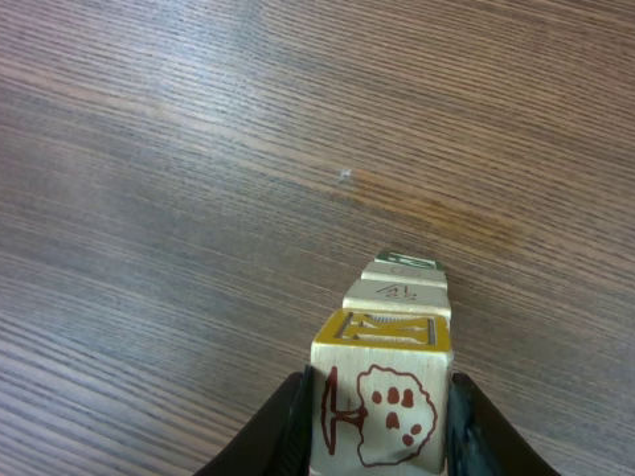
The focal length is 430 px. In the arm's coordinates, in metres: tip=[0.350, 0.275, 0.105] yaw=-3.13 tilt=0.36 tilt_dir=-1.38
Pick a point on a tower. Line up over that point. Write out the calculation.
Tower: at (396, 298)
Spot straight below the gripper: (380, 394)
Gap right in the picture ≈ 0.002 m
Gap up in the picture ≈ 0.015 m
Picture right, in the arm's axes = (cos(yaw), sin(yaw)) = (cos(-3.13), sin(-3.13)) = (-1.000, -0.012)
Picture up, in the arm's axes = (-sin(yaw), cos(yaw)) = (0.012, -1.000)
Move = gap right × picture right + gap up × picture up = 0.002 × (-1.000, -0.012) + 0.015 × (0.012, -1.000) = (-0.002, -0.015) m
Target = tip + move = (0.350, 0.275) + (-0.002, -0.015) = (0.348, 0.260) m
Distance to move = √((-0.002)² + (-0.015)²) = 0.015 m
Lined up to begin with (within 0.02 m)? 0.015 < 0.02, so yes
